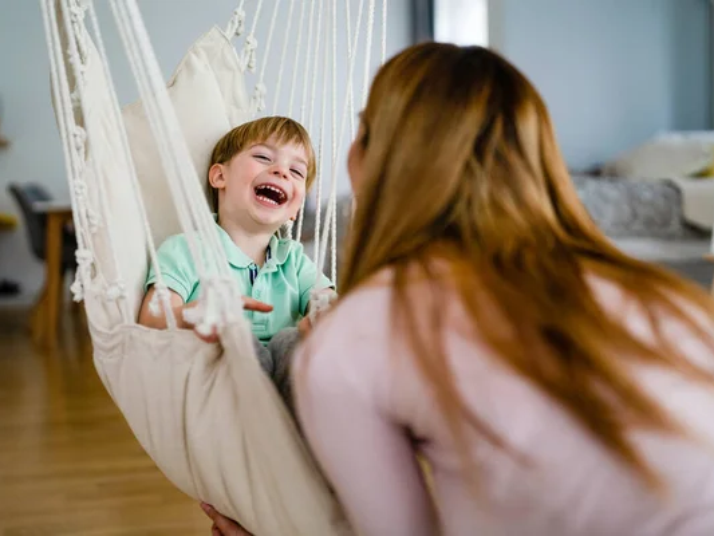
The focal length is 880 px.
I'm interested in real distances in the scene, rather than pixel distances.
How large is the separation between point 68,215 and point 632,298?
337 cm

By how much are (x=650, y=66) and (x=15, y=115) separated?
367cm

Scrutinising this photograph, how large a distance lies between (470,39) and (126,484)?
3845 mm

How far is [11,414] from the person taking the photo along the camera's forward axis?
2407 millimetres

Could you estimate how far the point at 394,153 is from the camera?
72 centimetres

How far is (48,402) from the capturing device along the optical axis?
8.40ft

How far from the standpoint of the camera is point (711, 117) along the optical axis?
4994 millimetres

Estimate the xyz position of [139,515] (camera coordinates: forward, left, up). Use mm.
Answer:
(1662, 412, -469)

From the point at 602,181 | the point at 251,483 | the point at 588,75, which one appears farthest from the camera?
the point at 588,75

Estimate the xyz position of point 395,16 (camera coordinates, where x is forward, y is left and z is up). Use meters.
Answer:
(5.39, -0.24, 1.54)

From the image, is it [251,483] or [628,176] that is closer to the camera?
[251,483]

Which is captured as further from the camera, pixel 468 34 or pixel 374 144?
pixel 468 34

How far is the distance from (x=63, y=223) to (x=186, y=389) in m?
3.17

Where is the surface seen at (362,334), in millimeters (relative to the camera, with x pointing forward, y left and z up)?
(641, -4, -48)

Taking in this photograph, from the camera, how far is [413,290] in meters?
0.64

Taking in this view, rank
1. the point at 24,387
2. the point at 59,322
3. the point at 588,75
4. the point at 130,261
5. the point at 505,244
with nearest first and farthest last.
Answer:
the point at 505,244 < the point at 130,261 < the point at 24,387 < the point at 59,322 < the point at 588,75

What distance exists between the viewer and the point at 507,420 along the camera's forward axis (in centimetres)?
63

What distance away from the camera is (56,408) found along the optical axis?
8.17ft

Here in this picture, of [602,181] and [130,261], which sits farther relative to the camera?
[602,181]

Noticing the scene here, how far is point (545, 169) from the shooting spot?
729 millimetres

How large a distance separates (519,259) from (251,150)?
25.3 inches

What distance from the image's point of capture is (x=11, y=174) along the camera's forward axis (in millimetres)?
5136

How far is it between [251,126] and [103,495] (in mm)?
922
